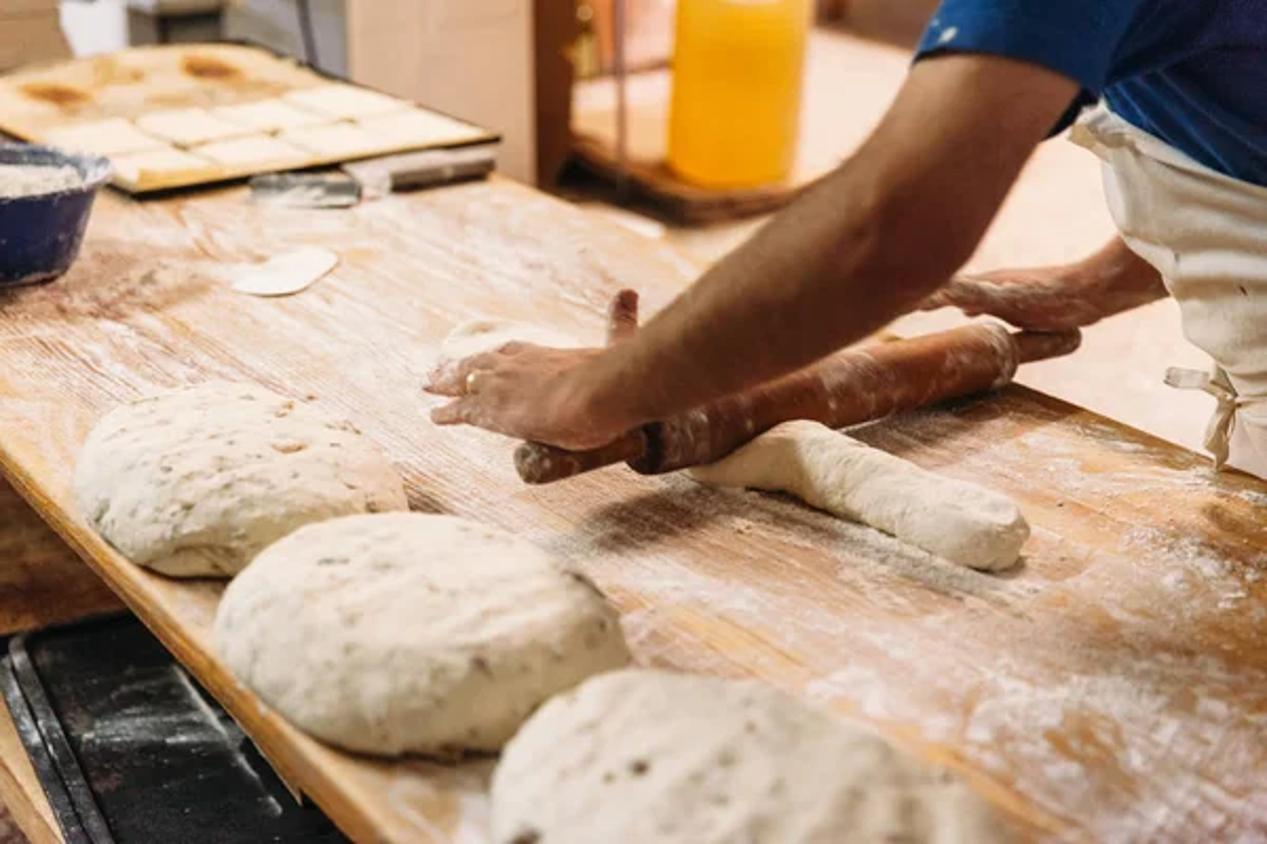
Prompt: Find the depth of the elongated dough piece at (879, 494). (in feet) Round it. Spell it out.
Response: five feet

Prompt: Can you tell if point (849, 401) is closer to the camera than the round dough ball at (414, 631)? (Y/N)
Response: N

Prompt: Range to point (759, 714)? (in feet) Round it. Spell it out.
Response: four feet

Prompt: What is the depth separation between point (949, 77) and the wooden rolling pin at (816, 397), the farther of the two? (in feet) Round it. Spell it out.
Response: one foot

Prompt: I'd like the distance from the camera to point (488, 235). (in feet) Round it. Spell it out.
Response: six feet

